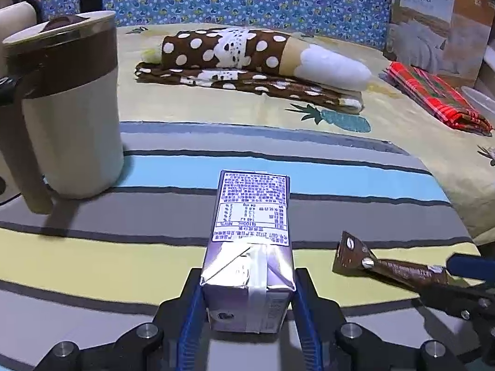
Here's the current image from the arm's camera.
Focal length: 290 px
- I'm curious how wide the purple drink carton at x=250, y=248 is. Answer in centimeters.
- About 3.5 cm.
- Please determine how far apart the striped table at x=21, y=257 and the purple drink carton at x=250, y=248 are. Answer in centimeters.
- About 16.8 cm.
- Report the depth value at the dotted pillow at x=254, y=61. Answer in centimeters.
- About 54.8 cm.
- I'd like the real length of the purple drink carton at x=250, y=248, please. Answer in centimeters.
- About 8.2 cm.
